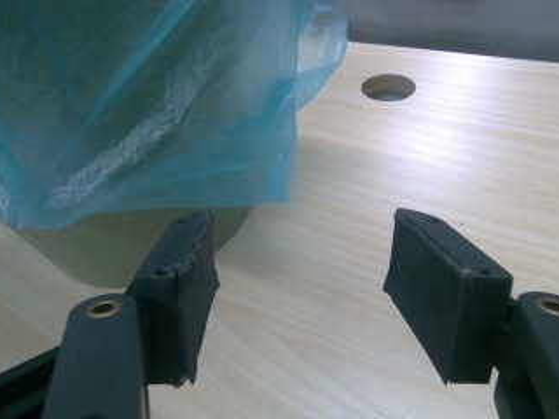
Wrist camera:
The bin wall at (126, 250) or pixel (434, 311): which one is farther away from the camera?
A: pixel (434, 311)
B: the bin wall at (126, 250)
B
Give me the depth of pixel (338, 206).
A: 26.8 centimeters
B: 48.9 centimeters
A
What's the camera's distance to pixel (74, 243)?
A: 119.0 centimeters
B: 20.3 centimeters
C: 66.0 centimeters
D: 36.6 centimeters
B
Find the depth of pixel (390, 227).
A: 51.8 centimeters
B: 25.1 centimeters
B
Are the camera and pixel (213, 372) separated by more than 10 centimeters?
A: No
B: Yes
B
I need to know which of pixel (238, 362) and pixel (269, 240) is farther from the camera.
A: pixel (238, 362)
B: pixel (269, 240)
B
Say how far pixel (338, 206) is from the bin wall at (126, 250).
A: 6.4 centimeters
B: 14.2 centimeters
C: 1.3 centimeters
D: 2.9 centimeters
B
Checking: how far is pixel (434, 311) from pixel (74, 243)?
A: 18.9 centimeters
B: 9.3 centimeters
A
